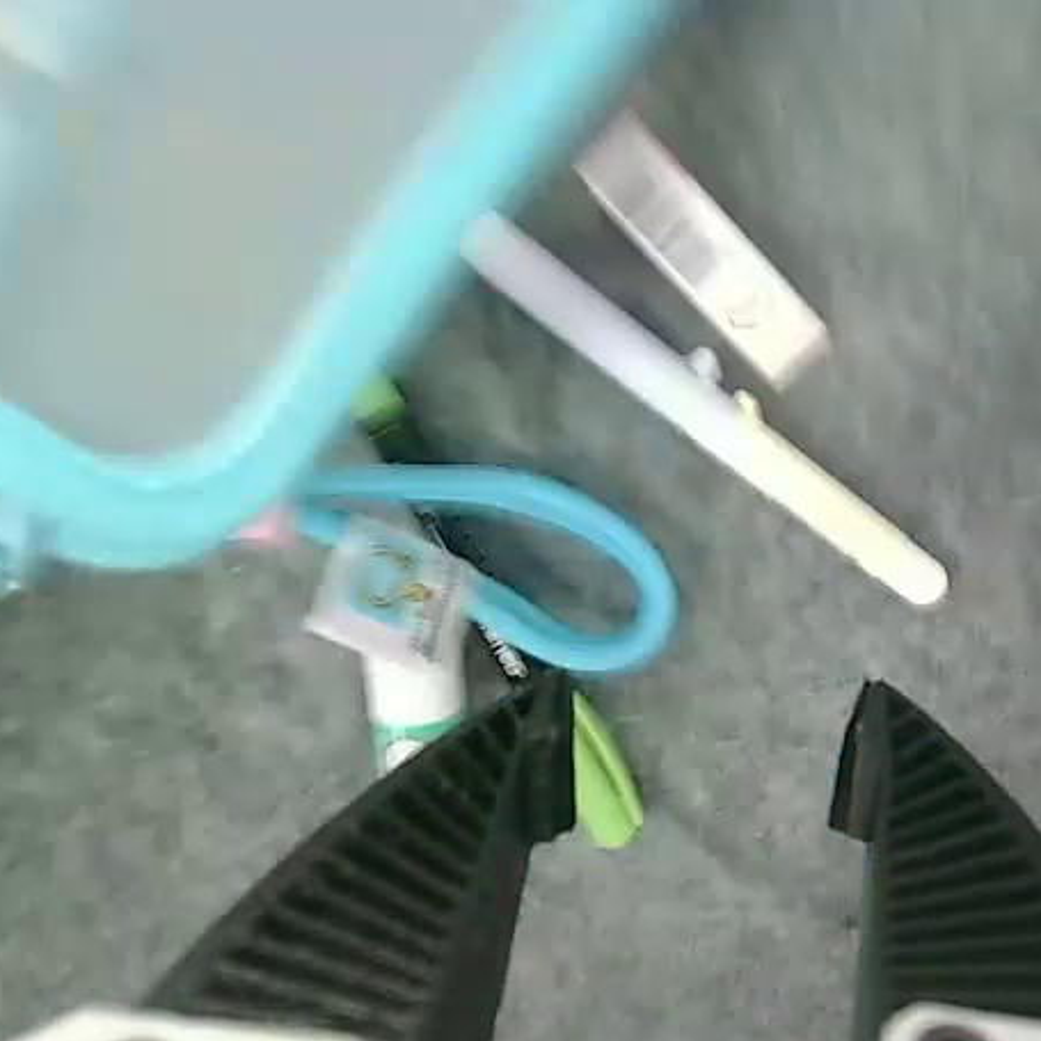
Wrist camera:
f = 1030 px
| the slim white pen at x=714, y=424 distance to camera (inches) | 9.1 |
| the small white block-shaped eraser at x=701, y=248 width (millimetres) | 18 |
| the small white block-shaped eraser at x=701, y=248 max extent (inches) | 2.6 |
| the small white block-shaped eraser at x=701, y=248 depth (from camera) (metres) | 0.224 |
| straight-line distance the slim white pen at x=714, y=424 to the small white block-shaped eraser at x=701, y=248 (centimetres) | 3.8 |
